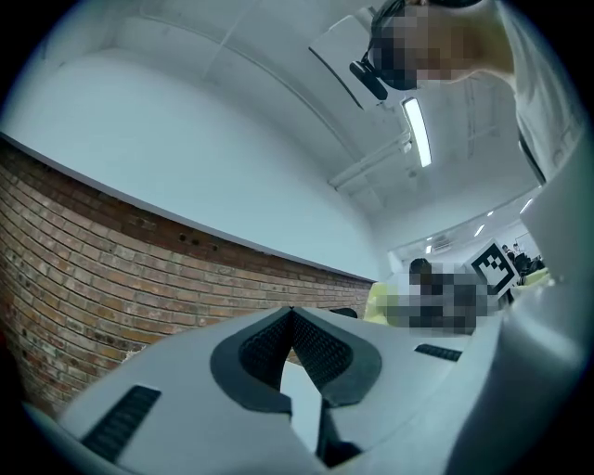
1. Need the closer of the spot at pixel x=414, y=199 and the spot at pixel x=243, y=282 to the camera.
The spot at pixel x=243, y=282
2. Who's closer to the camera, the spot at pixel x=236, y=202 or the spot at pixel x=277, y=263?
The spot at pixel x=236, y=202
3. The spot at pixel x=187, y=179 vs the spot at pixel x=393, y=123: is the first one farther from the camera? Answer yes or no.
No
4. How far is the spot at pixel x=322, y=210 from where the picture was taken? Spell it out.
One thousand six hundred thirty-five millimetres
5. Between the spot at pixel x=236, y=202 and the spot at pixel x=414, y=199, what's the distance? Spell it out.
Three thousand eight hundred seventy millimetres
